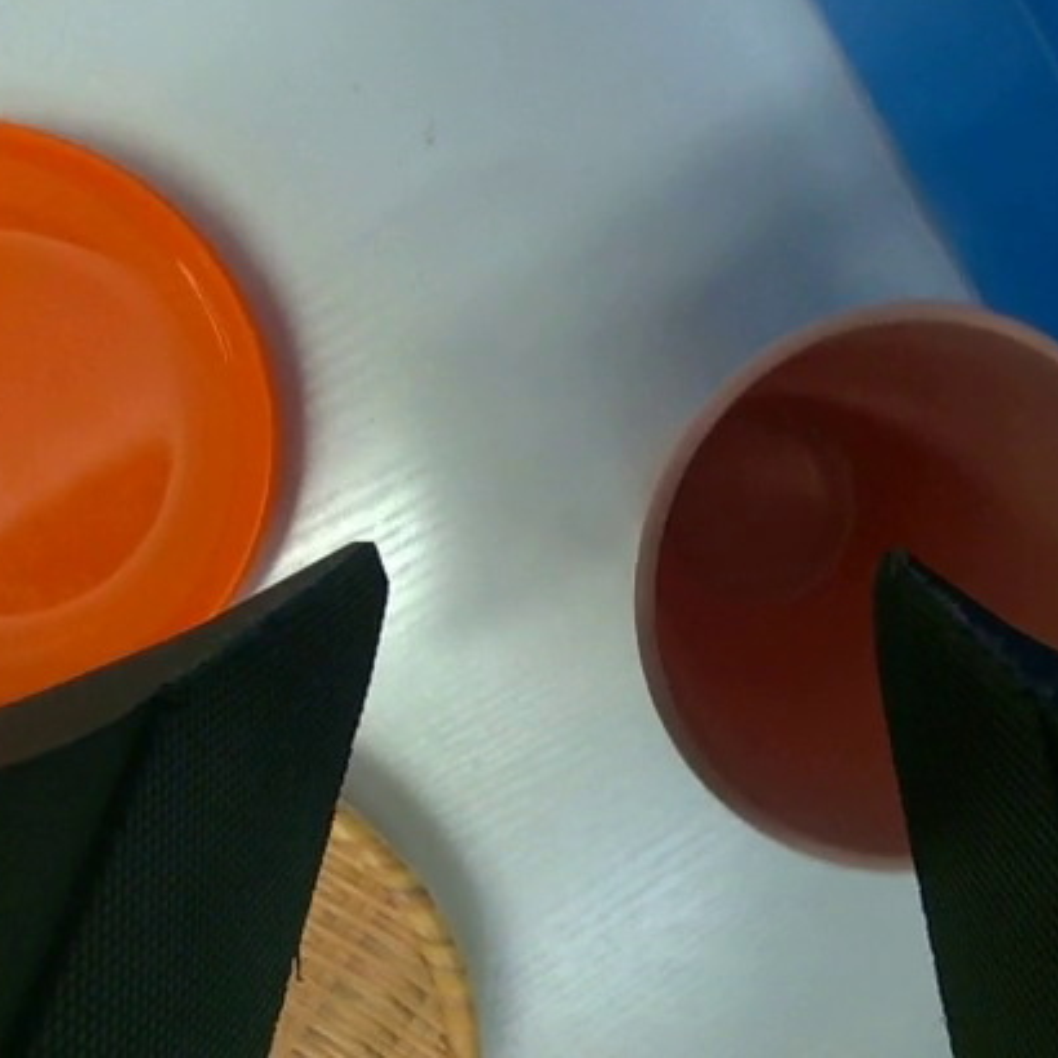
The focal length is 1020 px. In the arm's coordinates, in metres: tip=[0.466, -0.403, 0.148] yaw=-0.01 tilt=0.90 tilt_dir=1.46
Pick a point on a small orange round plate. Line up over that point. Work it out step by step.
Small orange round plate: pixel (58, 393)
Going straight down, the gripper lands at: (582, 513)
Error right in the image ≈ -0.131 m
Error up in the image ≈ 0.030 m
Image right, in the arm's axes = (cos(yaw), sin(yaw)) = (cos(-0.01), sin(-0.01)) = (1.000, -0.010)
Image up, in the arm's axes = (-sin(yaw), cos(yaw)) = (0.010, 1.000)
Move = error right × image right + error up × image up = -0.131 × (1.000, -0.010) + 0.030 × (0.010, 1.000) = (-0.131, 0.031) m
New position = tip + move = (0.466, -0.403) + (-0.131, 0.031) = (0.335, -0.372) m
Length of the move = √((-0.131)² + 0.031²) = 0.135 m
Lined up already (within 0.02 m)? 0.135 ≥ 0.02, so no
